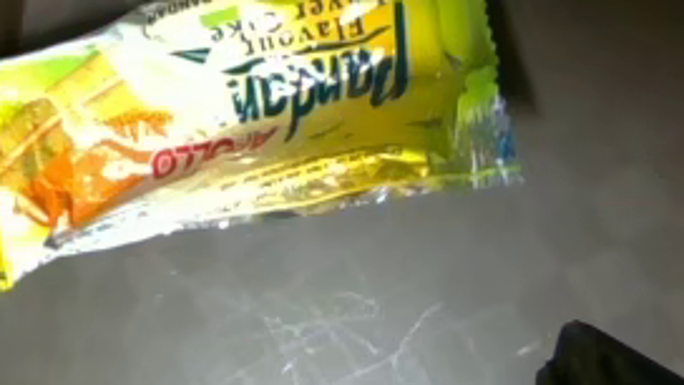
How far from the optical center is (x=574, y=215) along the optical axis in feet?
0.600

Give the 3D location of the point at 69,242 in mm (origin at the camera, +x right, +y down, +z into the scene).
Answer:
(-66, 13, 191)

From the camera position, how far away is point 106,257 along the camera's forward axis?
0.666 feet

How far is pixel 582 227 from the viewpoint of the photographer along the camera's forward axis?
0.602 feet

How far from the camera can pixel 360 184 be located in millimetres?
170

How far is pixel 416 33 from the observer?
175 mm

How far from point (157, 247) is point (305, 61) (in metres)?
0.060

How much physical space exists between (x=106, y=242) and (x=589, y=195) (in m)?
0.106

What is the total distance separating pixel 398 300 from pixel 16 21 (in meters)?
0.116

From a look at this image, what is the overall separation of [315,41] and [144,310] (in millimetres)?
80

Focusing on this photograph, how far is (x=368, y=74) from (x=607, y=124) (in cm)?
4.9

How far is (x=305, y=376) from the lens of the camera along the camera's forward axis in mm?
199

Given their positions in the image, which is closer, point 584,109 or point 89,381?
point 584,109

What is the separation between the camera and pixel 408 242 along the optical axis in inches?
7.47

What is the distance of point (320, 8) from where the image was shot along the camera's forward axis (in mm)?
179

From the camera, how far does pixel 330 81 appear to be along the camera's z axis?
0.180 m

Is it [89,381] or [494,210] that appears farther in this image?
[89,381]

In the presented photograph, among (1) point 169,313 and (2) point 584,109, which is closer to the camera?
(2) point 584,109

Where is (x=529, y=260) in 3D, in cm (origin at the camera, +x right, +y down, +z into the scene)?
(3.8, 1.4, 18.6)

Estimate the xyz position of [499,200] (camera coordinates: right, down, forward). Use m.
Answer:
(0.032, 0.001, 0.185)
